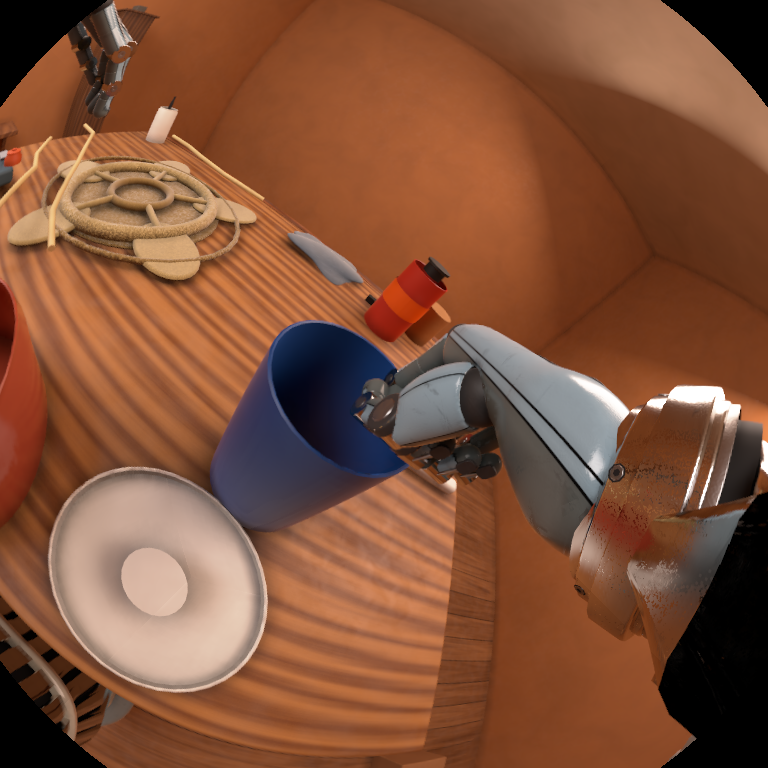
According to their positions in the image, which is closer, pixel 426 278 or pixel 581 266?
pixel 426 278

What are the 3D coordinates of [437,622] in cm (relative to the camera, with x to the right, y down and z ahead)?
(9.3, 41.5, 36.8)

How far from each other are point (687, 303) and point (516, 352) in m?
2.753

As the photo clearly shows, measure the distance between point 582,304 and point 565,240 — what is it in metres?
0.701

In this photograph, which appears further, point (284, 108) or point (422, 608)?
point (284, 108)

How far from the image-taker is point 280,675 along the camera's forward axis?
192 mm

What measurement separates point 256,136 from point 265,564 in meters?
3.467

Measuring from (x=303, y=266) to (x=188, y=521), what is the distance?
0.715m

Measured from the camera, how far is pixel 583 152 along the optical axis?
1524 millimetres

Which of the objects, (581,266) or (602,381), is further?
(581,266)

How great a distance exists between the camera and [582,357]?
2173 millimetres

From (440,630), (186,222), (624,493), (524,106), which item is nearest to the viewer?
(624,493)

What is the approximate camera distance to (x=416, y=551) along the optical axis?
0.446 metres

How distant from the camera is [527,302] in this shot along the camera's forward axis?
2538 mm

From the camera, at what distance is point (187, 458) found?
0.296 m

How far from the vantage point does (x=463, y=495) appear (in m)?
1.853

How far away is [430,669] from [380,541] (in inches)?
10.12

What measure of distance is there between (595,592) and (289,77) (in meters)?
3.571

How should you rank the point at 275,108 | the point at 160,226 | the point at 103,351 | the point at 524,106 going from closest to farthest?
the point at 103,351
the point at 160,226
the point at 524,106
the point at 275,108

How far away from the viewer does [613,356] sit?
184.2 centimetres

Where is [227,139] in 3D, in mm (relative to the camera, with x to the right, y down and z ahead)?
(-1722, -2690, 1971)

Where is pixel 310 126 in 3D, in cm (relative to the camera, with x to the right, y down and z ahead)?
(-70.6, -247.2, 188.1)

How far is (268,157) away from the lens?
2.103m
